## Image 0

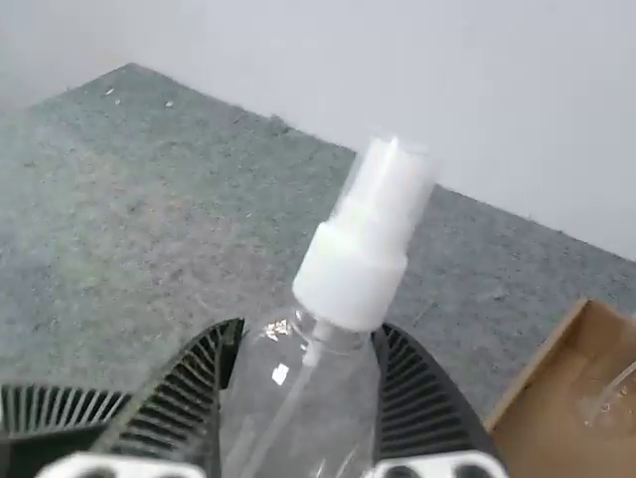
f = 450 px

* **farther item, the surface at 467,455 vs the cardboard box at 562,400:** the cardboard box at 562,400
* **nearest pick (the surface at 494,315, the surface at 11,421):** the surface at 11,421
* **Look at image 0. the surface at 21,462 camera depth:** 131 mm
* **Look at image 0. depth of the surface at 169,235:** 456 mm
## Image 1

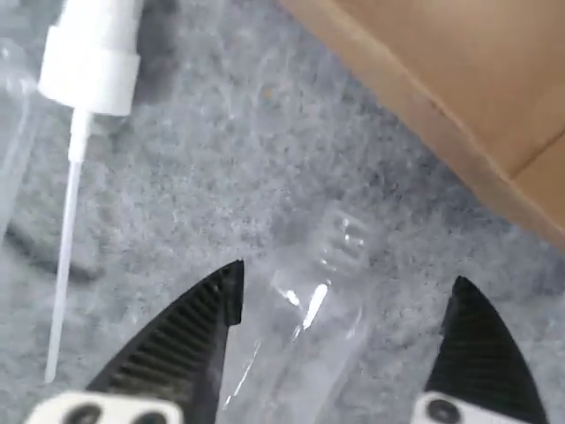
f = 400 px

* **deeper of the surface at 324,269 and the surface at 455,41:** the surface at 324,269
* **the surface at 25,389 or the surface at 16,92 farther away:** the surface at 25,389
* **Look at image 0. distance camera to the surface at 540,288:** 486 mm
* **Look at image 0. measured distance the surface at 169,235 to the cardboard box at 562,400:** 398 mm
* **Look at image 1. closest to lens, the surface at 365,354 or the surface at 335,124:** the surface at 335,124
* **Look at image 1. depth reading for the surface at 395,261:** 142 mm
